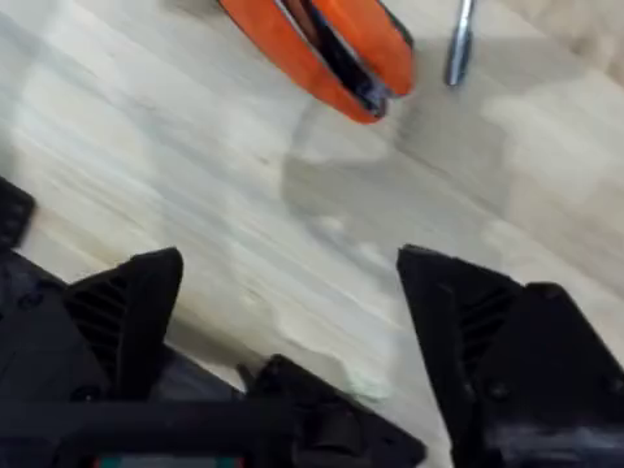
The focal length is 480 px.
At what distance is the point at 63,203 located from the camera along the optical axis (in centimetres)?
47.9

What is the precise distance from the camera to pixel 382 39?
0.347 metres

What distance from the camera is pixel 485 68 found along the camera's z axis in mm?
394

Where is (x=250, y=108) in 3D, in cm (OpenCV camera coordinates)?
(-5.6, -11.4, 42.6)

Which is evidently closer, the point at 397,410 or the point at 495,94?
the point at 495,94

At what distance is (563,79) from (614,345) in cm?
25.4

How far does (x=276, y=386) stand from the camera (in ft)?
1.664

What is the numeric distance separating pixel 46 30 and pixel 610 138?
19.73 inches

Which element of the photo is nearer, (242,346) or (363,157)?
(363,157)

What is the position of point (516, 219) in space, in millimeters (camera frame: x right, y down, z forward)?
(182, -13, 433)

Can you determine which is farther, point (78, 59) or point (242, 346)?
point (242, 346)

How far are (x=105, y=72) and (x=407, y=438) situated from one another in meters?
0.483

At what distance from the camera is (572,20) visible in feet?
1.232

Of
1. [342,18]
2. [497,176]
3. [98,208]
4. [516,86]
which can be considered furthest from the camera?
[98,208]

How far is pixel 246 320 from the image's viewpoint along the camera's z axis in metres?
0.502

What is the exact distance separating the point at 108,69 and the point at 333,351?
0.355 m

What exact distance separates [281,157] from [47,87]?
0.235m

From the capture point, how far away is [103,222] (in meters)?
0.482

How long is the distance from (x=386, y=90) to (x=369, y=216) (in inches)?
4.86

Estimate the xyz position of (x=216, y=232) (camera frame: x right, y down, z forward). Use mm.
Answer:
(-96, -2, 471)

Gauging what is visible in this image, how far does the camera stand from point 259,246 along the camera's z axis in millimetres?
471

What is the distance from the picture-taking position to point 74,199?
476 mm

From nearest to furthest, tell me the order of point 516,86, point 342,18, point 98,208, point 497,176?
point 342,18 → point 516,86 → point 497,176 → point 98,208
